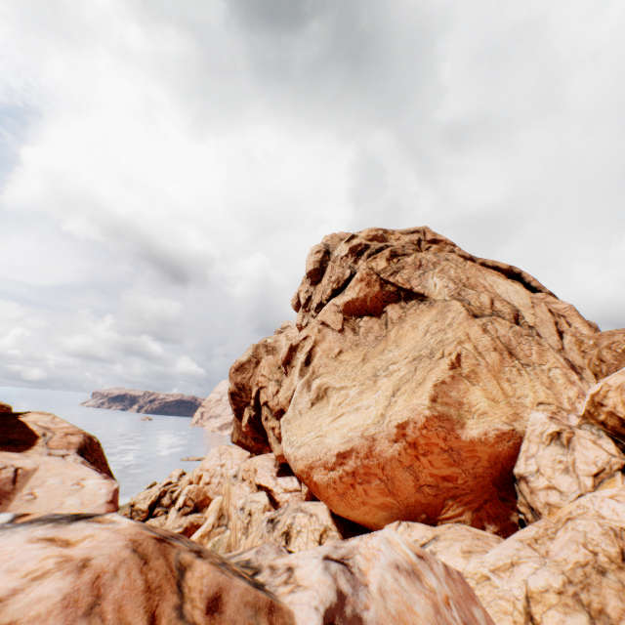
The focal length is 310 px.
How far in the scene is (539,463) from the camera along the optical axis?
43.2ft

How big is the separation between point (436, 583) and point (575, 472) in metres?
10.5

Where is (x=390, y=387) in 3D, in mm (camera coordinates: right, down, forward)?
(4254, 4094, 17125)

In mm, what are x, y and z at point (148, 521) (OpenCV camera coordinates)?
(-21543, 27588, 41156)

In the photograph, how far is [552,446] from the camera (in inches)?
519

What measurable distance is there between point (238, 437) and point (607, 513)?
39.7 meters

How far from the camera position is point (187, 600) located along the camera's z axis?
302 centimetres

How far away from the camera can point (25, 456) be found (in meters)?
19.2

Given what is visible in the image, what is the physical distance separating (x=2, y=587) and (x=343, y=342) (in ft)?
66.4

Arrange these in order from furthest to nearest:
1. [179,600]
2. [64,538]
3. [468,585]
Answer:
[468,585] > [64,538] > [179,600]

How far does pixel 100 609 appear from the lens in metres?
2.58

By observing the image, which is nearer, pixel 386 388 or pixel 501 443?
pixel 501 443

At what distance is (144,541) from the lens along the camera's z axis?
330cm

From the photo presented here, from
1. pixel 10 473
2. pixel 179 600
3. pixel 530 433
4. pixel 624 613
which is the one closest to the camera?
pixel 179 600

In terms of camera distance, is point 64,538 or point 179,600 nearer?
point 179,600

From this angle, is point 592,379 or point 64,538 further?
point 592,379

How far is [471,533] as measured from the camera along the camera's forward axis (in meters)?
12.2

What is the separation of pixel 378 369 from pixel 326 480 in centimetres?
703

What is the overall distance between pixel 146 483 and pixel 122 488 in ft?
17.0

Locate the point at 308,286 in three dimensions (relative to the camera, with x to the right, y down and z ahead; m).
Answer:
(-0.41, -2.39, 28.81)

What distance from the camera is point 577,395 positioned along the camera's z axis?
54.0 feet

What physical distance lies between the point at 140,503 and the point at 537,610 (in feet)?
167

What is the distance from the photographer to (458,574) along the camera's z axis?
20.4 feet
